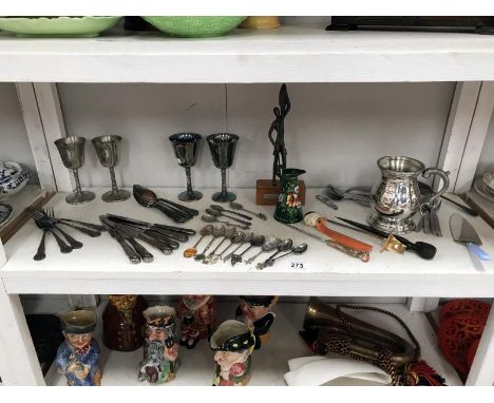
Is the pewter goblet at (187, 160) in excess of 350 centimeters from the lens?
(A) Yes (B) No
B
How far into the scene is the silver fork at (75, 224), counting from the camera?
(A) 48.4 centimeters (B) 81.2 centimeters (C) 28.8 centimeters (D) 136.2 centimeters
D
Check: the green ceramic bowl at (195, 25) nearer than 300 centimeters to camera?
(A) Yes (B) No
A
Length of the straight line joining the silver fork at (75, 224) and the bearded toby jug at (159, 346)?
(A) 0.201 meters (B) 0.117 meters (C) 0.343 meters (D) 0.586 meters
C
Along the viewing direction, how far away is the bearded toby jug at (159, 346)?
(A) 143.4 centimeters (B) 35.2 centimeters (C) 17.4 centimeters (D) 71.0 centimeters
A
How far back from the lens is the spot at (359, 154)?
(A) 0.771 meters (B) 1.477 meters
B
